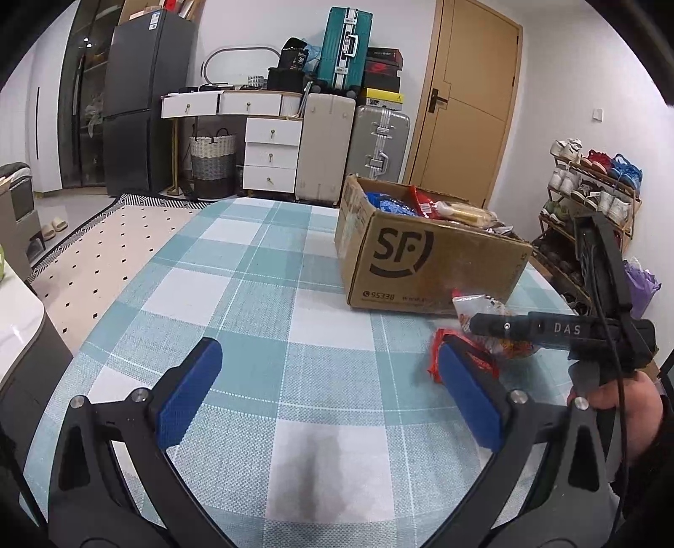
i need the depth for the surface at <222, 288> 27.8 centimetres
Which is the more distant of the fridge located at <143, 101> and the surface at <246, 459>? The fridge located at <143, 101>
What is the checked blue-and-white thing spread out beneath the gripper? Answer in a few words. A tablecloth
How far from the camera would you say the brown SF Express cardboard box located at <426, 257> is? 25.4 centimetres
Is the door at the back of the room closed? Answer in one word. Yes
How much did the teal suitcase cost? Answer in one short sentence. The photo can't show what the suitcase cost.
